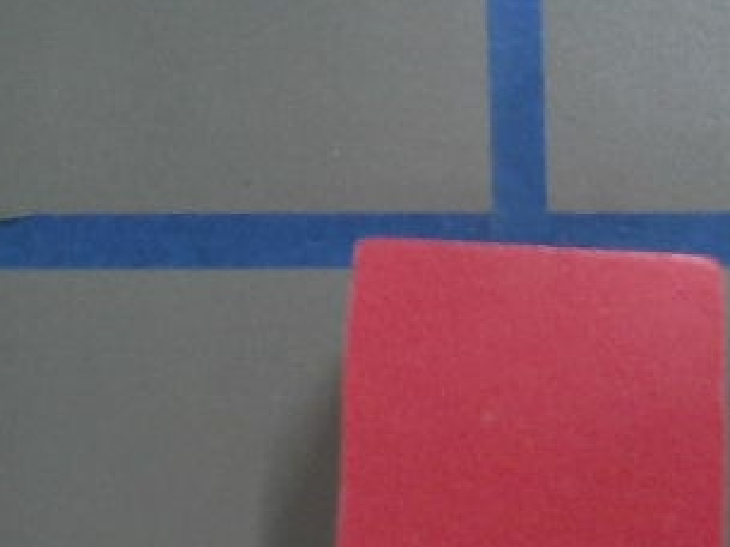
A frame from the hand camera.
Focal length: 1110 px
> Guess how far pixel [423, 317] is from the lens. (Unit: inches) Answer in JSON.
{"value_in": 6}
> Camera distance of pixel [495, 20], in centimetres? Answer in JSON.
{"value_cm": 20}
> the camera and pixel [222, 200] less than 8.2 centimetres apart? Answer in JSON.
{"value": false}
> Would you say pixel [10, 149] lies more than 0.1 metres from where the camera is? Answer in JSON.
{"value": true}
